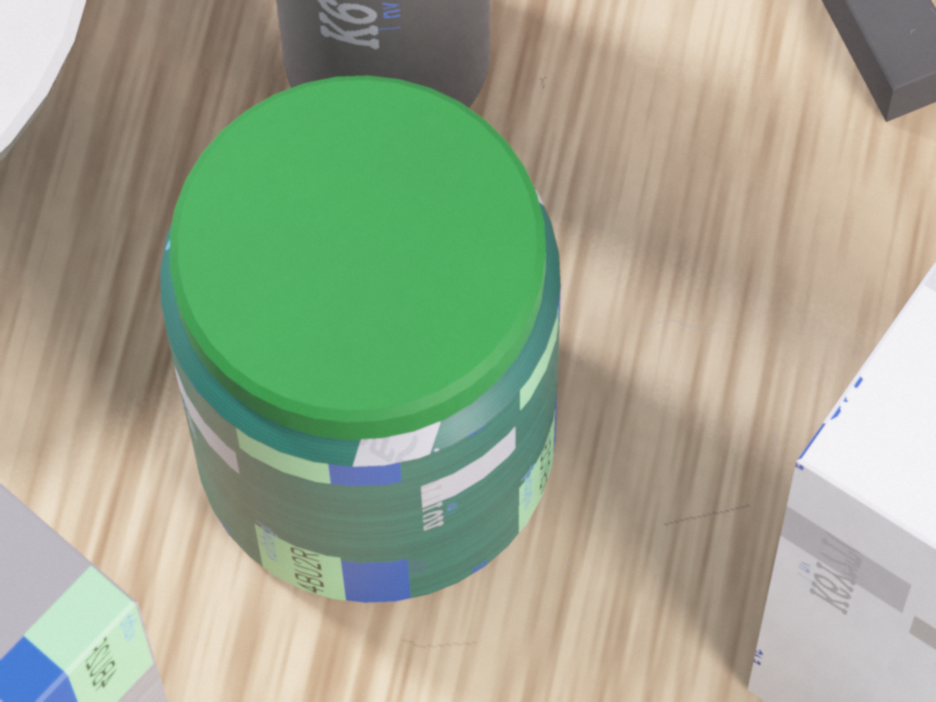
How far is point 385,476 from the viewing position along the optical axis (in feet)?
2.670

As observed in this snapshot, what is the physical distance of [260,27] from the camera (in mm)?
961

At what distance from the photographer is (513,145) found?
3.111 feet

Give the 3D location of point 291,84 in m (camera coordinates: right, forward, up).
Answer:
(-0.045, 0.946, 0.068)

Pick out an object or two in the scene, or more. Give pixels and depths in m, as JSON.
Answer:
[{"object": "jar", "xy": [365, 336], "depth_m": 0.797}]

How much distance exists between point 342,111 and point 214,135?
0.139m

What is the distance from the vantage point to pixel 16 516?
0.680 m

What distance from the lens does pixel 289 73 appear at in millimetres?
941

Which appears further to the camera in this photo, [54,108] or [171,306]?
[54,108]

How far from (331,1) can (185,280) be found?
10.2 centimetres

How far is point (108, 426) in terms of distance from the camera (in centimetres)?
92.1

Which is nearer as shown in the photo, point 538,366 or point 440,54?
point 538,366

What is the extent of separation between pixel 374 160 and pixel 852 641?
0.488ft

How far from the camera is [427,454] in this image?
0.808 metres

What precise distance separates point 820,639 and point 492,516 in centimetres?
8.8

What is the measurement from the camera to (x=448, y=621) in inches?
35.50

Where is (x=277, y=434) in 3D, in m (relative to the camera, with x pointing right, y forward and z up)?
(-0.041, 0.807, -0.018)

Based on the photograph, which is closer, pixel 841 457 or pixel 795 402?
pixel 841 457
